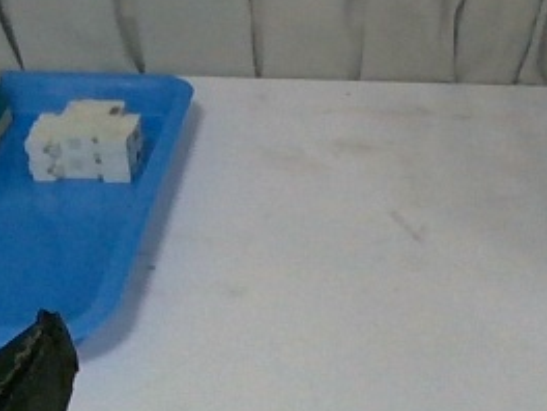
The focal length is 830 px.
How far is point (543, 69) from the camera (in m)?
0.75
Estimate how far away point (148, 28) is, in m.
0.73
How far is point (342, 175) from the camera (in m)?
0.63
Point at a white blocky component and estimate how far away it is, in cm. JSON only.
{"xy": [94, 140], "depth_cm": 59.7}
